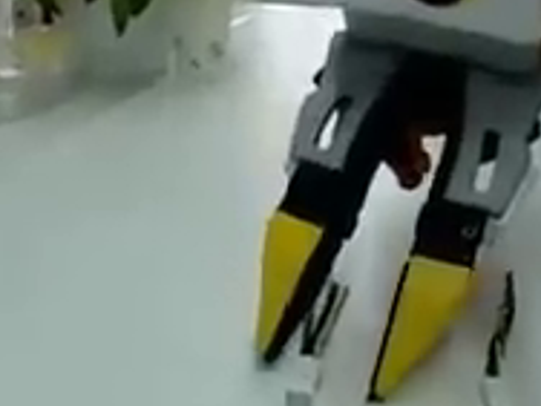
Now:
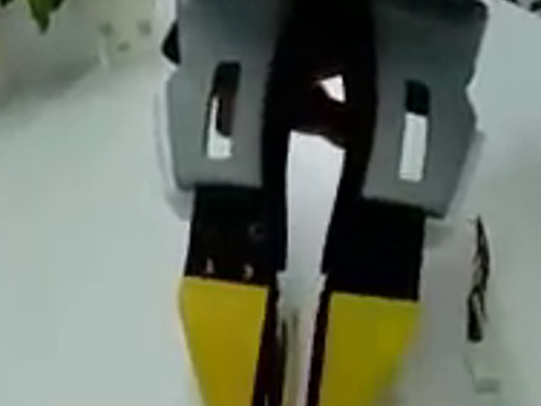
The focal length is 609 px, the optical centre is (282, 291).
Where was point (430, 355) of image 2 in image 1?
[452, 375]
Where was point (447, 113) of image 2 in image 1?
[511, 153]
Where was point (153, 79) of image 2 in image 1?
[217, 100]
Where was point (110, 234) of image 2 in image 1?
[161, 228]
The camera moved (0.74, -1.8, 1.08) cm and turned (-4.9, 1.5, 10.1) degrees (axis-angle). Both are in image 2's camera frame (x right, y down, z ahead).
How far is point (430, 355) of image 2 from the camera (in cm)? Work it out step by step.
Same point in image 1: (452, 375)
Lens distortion: too large to triangulate
Estimated depth ~ 19.5 cm
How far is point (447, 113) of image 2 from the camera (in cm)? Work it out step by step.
Same point in image 1: (511, 153)
Lens distortion: too large to triangulate
Estimated depth ~ 15.4 cm
